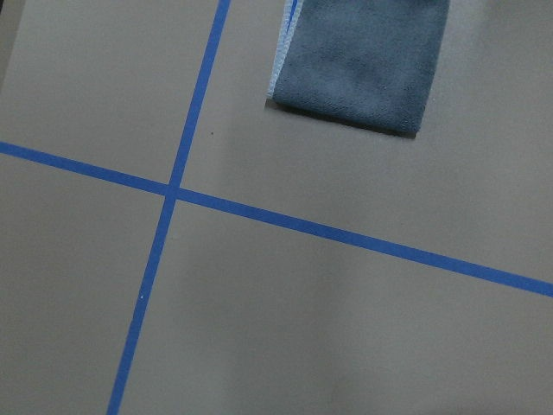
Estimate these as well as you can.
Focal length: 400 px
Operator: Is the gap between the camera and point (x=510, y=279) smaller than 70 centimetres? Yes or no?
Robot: Yes.
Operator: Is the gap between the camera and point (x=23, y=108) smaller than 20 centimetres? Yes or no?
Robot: No.
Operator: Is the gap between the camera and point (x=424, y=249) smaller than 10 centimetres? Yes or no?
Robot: No.
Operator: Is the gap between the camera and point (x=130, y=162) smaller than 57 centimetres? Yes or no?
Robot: Yes.
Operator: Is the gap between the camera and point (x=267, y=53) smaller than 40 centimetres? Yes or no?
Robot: Yes.
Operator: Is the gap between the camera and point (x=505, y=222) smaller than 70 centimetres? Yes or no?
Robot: Yes.
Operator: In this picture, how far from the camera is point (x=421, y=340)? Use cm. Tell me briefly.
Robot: Approximately 31.0 centimetres.
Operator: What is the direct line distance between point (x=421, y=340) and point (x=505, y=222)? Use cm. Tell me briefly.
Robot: 11.2 centimetres or so.
